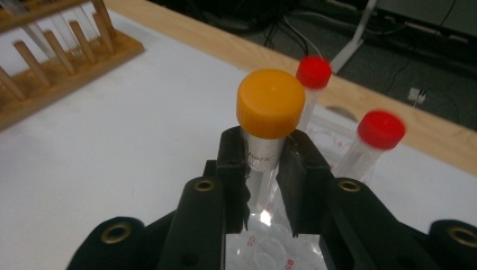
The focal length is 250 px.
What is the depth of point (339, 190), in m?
0.068
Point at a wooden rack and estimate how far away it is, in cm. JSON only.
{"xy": [34, 88], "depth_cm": 29.5}
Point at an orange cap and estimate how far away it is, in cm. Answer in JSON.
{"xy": [270, 95], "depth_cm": 6.0}
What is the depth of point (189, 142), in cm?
27.2
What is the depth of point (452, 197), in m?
0.238
